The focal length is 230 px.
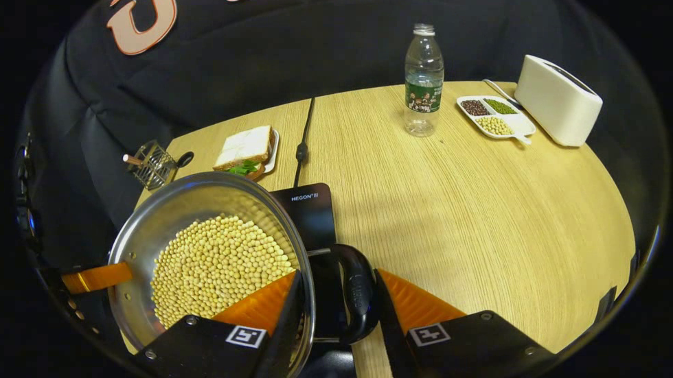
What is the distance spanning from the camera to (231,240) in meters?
0.200

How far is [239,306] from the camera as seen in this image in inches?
3.60

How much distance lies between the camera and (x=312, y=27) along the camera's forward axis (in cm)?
39.7

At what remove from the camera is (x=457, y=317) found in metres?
0.074

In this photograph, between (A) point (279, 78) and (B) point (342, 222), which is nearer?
(B) point (342, 222)

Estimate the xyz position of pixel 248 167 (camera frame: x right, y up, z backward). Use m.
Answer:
(-0.137, 0.037, -0.324)

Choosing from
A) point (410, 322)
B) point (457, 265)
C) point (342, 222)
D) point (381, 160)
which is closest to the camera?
point (410, 322)

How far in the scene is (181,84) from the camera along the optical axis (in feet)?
1.531

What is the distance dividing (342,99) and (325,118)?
0.097m

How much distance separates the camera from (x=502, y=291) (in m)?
0.177

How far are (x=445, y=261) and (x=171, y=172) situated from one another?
1.794 ft

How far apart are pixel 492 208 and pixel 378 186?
0.572ft

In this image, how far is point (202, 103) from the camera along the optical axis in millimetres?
540

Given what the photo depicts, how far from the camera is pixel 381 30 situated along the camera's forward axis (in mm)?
411

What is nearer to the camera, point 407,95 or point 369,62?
point 407,95

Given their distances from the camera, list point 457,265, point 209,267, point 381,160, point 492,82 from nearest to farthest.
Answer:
point 209,267 → point 457,265 → point 381,160 → point 492,82

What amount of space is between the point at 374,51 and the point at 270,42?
0.271 m

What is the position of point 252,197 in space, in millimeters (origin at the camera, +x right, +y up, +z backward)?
(-74, -9, -184)

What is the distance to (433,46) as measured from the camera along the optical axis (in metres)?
0.230

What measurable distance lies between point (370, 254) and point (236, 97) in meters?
0.590

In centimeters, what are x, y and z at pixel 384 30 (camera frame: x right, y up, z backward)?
(12.4, 45.6, -41.1)

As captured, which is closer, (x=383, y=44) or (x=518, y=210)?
(x=518, y=210)

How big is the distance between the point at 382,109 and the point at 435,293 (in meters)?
0.408
